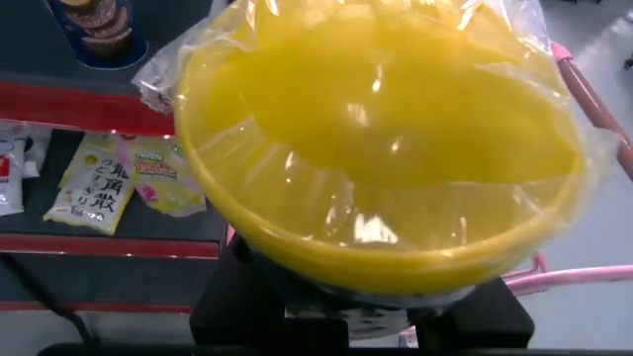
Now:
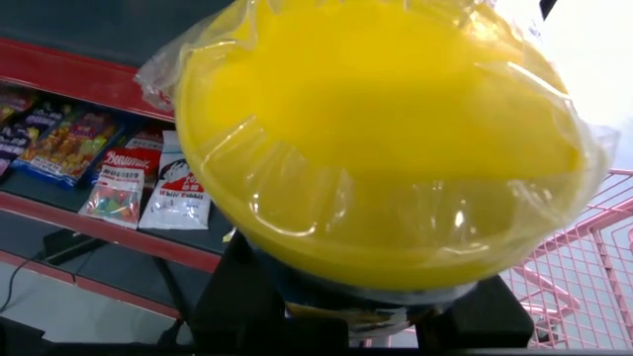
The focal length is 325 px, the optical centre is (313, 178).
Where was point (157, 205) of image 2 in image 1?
out of view
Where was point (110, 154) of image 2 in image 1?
out of view
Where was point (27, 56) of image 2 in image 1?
out of view
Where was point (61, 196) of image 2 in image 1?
out of view
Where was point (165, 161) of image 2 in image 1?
out of view
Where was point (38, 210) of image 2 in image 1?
out of view
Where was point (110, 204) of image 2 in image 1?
out of view
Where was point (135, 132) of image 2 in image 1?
out of view
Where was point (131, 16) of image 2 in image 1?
out of view
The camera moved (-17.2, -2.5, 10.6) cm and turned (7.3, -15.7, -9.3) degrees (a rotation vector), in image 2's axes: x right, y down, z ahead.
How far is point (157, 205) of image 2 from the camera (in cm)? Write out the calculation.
Match in image 1: out of view, so can't triangulate
Estimated depth ~ 65.0 cm
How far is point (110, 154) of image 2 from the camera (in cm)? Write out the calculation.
Match in image 1: out of view, so can't triangulate
Estimated depth ~ 70.2 cm
